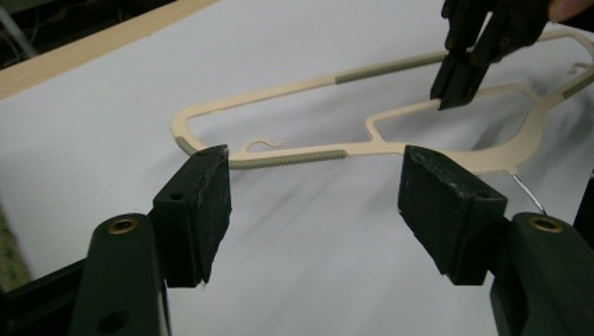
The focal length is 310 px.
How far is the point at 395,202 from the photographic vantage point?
252mm

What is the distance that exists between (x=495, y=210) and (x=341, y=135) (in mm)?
229

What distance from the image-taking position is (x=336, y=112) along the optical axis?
0.32 m

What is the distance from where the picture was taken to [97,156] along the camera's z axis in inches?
10.96

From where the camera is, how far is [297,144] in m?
0.29

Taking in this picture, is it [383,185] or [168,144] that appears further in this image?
[168,144]

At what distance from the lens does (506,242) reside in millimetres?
71

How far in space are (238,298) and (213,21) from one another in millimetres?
381

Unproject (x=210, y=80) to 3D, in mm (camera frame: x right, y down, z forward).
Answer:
(-99, -100, 347)

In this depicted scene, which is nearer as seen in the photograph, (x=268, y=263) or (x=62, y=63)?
(x=268, y=263)

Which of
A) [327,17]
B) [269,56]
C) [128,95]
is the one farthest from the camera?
[327,17]

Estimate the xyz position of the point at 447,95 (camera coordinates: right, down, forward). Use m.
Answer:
(0.115, -0.056, 0.232)

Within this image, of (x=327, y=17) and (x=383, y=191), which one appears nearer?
(x=383, y=191)

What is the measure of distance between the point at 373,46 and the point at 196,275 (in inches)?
15.08

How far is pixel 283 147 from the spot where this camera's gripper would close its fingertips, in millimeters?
180

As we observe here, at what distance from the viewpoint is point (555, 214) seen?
0.809 feet

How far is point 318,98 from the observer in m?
0.33

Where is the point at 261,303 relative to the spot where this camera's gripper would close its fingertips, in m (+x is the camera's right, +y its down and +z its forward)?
(-0.029, 0.094, 0.094)

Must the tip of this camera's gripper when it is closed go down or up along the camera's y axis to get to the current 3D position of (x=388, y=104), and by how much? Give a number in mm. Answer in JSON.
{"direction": "up", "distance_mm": 64}

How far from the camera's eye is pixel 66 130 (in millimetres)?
298

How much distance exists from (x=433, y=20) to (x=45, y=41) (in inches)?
74.53

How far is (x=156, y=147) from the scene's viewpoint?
0.935 feet

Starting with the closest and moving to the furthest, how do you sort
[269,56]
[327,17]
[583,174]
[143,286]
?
1. [143,286]
2. [583,174]
3. [269,56]
4. [327,17]

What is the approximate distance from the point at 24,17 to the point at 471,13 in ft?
6.32

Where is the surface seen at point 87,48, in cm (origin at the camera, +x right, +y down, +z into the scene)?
(-29.5, -16.9, 42.4)

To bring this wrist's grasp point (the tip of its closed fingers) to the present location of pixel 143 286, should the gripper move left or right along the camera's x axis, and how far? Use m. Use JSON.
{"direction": "left", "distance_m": 0.033}

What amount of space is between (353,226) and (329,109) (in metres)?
0.13
